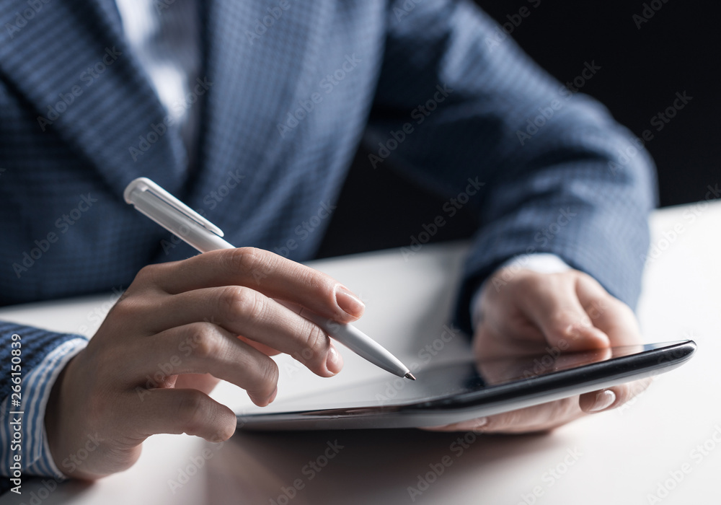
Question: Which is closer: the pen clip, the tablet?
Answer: From the camera's viewpoint, the closer of the pen clip and the tablet is the tablet.

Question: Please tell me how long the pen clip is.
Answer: Based on the photo, the length of the pen clip is estimated at 0.04 meters.

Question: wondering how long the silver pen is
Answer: The longest measurement of the silver pen is around 0.14 meters.

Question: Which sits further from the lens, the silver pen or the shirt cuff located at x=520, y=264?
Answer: Of the shirt cuff located at x=520, y=264 and the silver pen, the camera is farther from the shirt cuff.

